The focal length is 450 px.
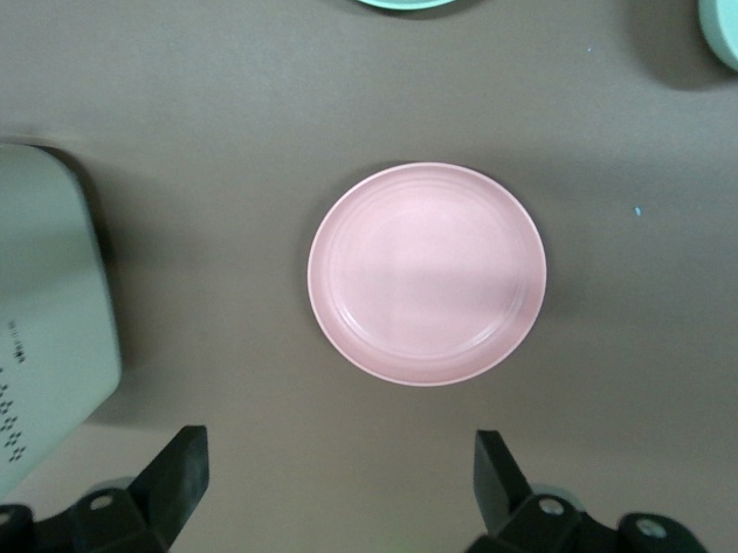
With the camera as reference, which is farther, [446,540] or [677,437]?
[446,540]

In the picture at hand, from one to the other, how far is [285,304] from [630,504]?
0.418 meters

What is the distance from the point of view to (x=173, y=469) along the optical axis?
124 mm

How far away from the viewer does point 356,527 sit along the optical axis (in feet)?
1.675

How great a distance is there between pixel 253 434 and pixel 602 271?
0.378 m

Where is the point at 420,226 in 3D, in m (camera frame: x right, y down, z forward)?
(0.044, -0.043, 0.388)

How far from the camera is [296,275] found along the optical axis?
41.5cm

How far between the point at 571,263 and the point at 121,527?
14.99 inches

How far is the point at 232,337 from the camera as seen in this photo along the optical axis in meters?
0.440

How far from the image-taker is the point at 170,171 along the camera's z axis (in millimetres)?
390

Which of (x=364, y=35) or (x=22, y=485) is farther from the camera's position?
(x=22, y=485)

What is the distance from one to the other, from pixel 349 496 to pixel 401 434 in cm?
10.3

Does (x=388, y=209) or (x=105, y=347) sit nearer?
(x=388, y=209)

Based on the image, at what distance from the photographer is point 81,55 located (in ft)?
1.194

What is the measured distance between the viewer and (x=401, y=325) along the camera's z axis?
1.374 ft

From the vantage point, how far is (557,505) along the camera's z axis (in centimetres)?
10.2

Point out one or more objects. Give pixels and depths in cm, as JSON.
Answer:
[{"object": "pink plate", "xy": [426, 272], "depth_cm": 40.2}]

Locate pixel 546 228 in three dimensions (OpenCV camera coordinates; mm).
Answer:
(151, -41, 384)
